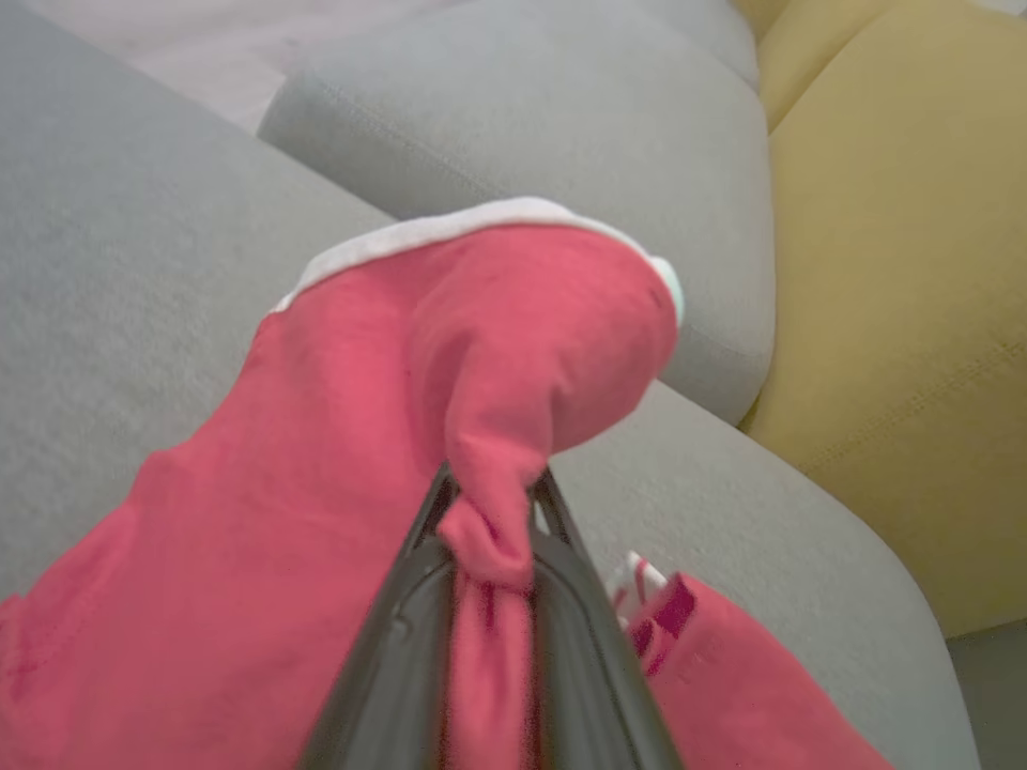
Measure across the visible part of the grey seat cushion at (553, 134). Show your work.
Real size ≈ 53.6 cm
Edge pixels: (384, 31), (772, 267)
Size in the image = √((772 - 384)² + (267 - 31)²) = 454 px
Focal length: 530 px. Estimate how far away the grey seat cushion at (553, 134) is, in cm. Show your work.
Depth = focal length × real size / size in the image = 530 × 53.6 / 454 = 62.6 cm
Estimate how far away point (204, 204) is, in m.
0.264
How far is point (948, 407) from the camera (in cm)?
38.9
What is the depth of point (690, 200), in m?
0.623
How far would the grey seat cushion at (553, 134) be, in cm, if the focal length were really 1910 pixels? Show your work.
Depth = focal length × real size / size in the image = 1910 × 53.6 / 454 = 225.5 cm
